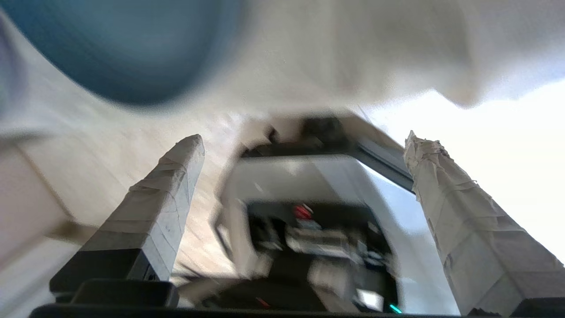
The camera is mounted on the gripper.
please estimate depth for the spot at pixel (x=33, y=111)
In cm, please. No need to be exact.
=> 28cm.
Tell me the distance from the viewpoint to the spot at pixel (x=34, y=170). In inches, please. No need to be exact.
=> 55in.
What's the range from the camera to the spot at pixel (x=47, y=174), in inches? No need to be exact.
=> 55in.
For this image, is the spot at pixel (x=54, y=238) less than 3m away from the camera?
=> Yes.
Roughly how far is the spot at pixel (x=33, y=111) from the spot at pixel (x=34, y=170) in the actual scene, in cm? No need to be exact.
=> 152cm.
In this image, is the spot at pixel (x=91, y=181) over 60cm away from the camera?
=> Yes.
